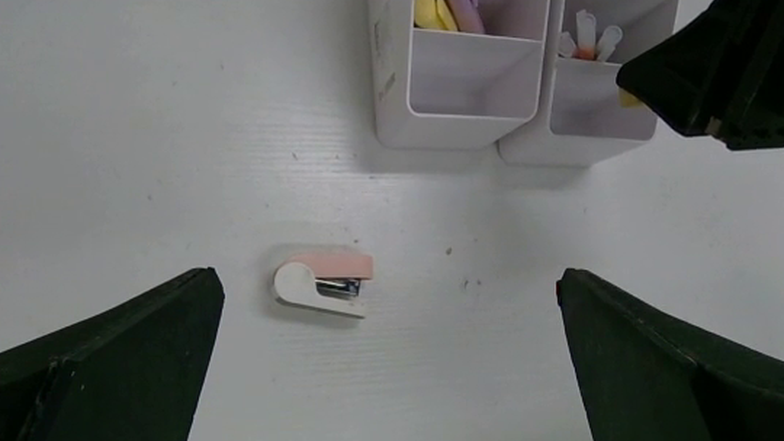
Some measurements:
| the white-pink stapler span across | 0.036 metres |
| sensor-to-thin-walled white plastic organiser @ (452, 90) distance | 0.431 metres |
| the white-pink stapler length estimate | 0.055 metres |
